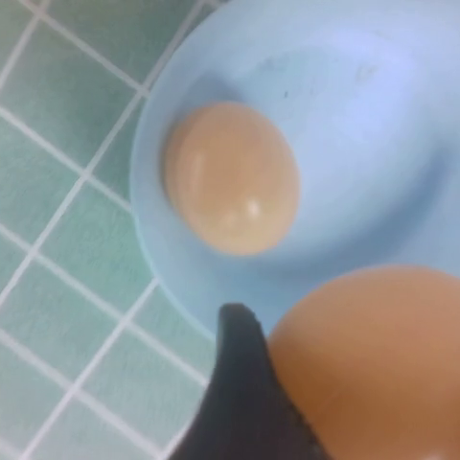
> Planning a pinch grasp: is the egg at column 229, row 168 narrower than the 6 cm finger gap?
yes
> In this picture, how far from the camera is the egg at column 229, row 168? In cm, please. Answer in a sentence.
Its depth is about 18.2 cm.
